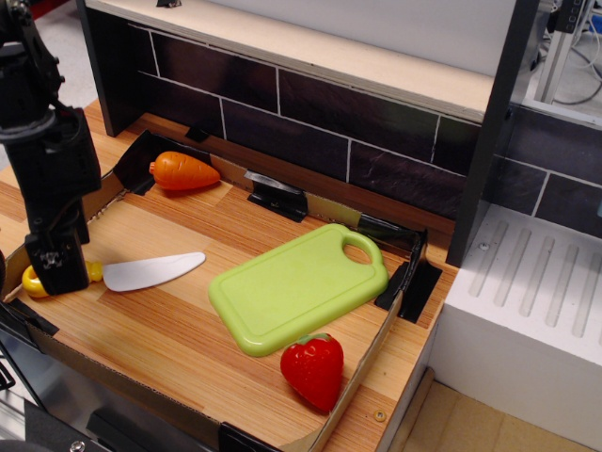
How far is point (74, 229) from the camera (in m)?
0.354
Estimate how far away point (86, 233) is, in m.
0.423
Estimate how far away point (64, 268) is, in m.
0.366
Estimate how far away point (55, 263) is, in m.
0.342
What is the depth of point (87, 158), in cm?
35.0
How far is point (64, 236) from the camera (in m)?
0.344
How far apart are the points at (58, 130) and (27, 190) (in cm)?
4.5
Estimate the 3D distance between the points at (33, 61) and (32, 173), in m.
0.068
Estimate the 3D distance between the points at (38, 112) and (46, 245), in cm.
7.7
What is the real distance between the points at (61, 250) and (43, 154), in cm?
5.8
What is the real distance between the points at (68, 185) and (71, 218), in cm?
6.4
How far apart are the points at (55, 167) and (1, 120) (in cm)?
3.9
